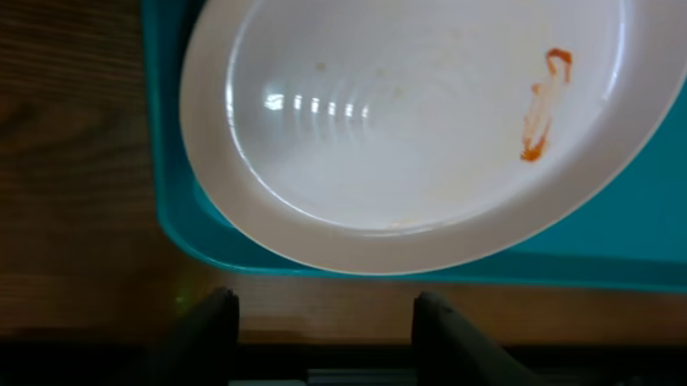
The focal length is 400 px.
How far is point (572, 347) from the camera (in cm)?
36.4
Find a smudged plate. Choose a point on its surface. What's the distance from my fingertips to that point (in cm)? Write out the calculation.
Where the fingertips would meet: at (322, 307), depth ≈ 9.5 cm
Smudged plate: at (423, 92), depth ≈ 16.2 cm
Forward = object depth − fingertip depth = 16.2 − 9.5 = 6.7 cm
Right of the fingertips ≈ 4.0 cm
Down from the fingertips ≈ -6.4 cm
Distance = √(forward² + right² + down²) = √(6.7² + 4.0² + (-6.4)²) = 10.1 cm
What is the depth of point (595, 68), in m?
0.16
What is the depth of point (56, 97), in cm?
15.2
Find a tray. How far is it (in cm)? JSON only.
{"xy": [668, 221], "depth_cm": 24.5}
